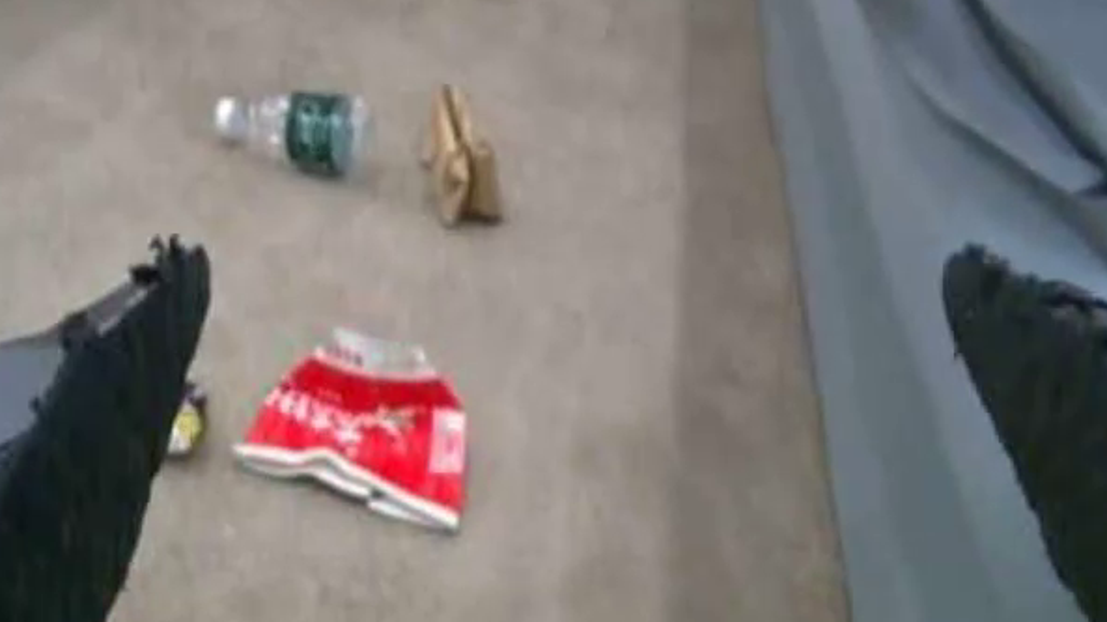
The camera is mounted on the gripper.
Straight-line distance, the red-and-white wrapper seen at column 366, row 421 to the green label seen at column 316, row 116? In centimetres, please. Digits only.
35.9

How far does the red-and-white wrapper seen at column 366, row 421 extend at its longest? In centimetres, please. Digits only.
15.1

